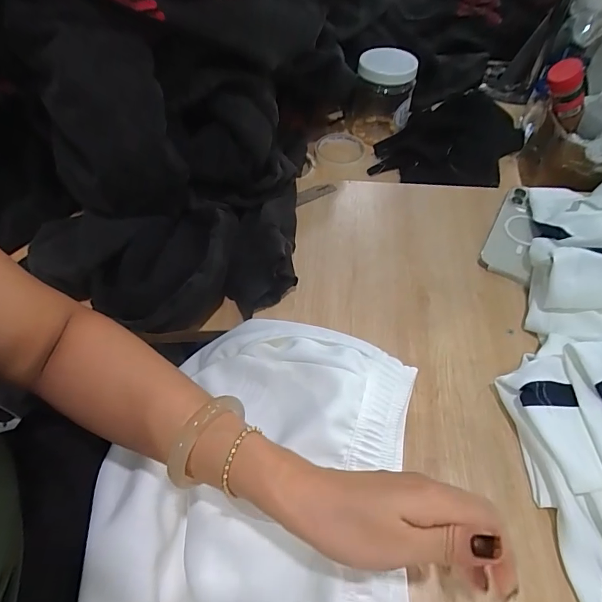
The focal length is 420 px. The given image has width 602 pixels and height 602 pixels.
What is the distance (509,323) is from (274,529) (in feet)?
1.055

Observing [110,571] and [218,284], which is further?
[218,284]

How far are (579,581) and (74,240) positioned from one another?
1.910 feet

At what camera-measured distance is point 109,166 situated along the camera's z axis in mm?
432

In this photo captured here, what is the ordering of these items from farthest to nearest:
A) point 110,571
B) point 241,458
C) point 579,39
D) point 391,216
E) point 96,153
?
point 579,39 > point 391,216 > point 96,153 > point 110,571 > point 241,458

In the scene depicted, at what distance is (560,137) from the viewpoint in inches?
22.95

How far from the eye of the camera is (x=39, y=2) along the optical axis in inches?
14.05

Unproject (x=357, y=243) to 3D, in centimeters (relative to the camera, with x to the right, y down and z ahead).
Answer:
(7.2, -7.3, 52.8)

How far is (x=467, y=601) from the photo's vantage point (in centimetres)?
31.5

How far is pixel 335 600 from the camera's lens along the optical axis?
271 millimetres

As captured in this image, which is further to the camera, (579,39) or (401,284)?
(579,39)

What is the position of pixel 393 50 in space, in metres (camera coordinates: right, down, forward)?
(0.149, -0.407, 0.676)

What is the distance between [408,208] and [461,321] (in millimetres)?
188

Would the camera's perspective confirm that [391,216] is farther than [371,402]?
Yes

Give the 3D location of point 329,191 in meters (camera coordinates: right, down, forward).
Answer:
(0.041, -0.156, 0.593)

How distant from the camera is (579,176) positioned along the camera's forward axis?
0.592 metres

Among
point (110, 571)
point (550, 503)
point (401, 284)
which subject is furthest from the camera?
point (401, 284)

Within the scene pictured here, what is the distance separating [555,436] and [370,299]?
21.8 cm

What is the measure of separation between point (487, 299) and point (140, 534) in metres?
0.411

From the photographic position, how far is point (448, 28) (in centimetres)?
88.7

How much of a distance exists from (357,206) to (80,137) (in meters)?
0.341

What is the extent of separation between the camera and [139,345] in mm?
327

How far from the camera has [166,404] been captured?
0.945 feet
